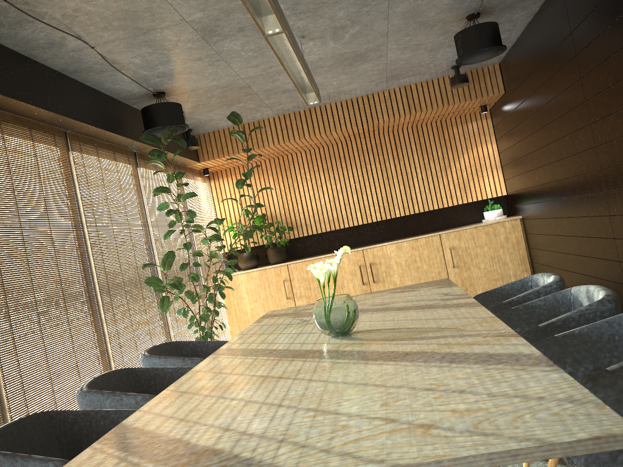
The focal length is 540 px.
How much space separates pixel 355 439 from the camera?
1.65 m

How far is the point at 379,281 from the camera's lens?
852cm

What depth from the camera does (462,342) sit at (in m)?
2.58

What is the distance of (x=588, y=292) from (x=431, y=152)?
617cm

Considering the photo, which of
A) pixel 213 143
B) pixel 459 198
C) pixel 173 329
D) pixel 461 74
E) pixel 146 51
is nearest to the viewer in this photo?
pixel 146 51

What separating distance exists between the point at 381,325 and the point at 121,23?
303 centimetres

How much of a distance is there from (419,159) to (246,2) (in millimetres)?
6459

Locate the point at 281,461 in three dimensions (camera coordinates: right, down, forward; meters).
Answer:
(-0.09, 0.67, 1.59)

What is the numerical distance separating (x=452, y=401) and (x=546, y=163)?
5504 mm

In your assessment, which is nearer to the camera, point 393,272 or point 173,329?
point 173,329

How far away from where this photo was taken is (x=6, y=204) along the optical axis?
165 inches

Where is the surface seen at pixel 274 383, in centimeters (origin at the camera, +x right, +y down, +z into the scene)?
(-17, 70, 253)

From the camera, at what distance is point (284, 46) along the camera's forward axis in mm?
3684

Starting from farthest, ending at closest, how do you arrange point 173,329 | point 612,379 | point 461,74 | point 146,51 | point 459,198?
point 459,198
point 461,74
point 173,329
point 146,51
point 612,379

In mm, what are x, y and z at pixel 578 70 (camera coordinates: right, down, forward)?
(2520, -1534, 5085)

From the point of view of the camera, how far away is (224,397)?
2461 millimetres

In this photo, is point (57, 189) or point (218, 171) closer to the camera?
point (57, 189)

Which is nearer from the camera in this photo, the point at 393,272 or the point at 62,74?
the point at 62,74

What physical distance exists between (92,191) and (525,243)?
20.3ft

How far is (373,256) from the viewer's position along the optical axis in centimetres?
853

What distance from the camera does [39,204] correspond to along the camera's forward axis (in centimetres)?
459

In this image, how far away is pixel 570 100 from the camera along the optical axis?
541 centimetres

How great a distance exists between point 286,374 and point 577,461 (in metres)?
1.30
